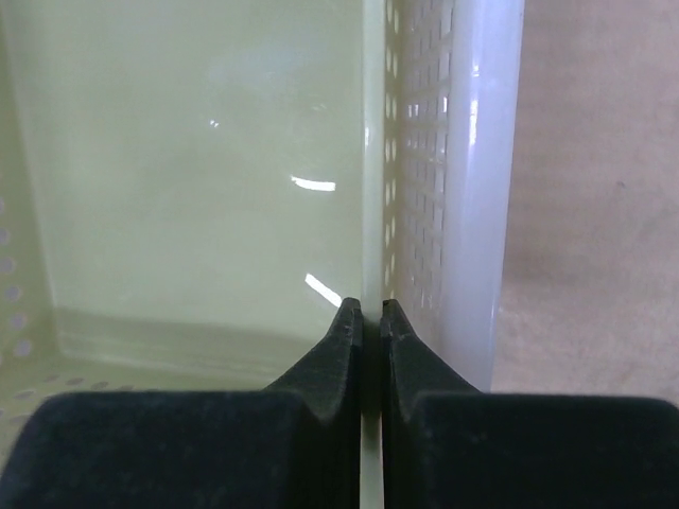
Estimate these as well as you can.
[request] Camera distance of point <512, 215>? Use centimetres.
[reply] About 20.7 cm from the camera.
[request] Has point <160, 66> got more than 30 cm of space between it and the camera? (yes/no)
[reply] No
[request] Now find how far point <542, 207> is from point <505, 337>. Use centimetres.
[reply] About 6.7 cm apart.
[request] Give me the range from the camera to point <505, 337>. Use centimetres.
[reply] I'd estimate 22.3 cm.
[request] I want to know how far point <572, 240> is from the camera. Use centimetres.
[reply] Looks like 20.4 cm.
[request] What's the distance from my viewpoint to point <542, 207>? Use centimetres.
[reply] I'd estimate 20.4 cm.
